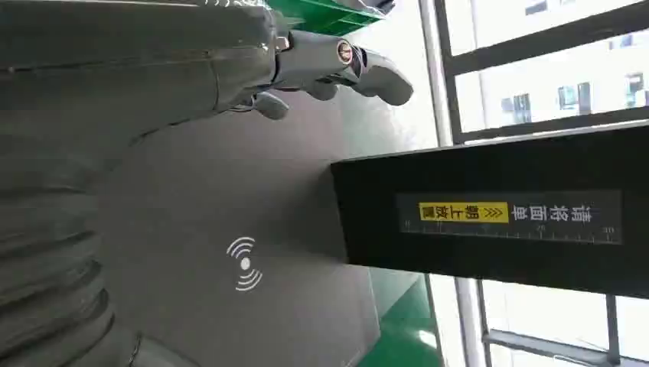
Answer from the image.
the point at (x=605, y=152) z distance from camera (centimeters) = 25.9
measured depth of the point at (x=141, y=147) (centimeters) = 25.6
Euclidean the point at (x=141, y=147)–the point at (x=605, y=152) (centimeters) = 36.9
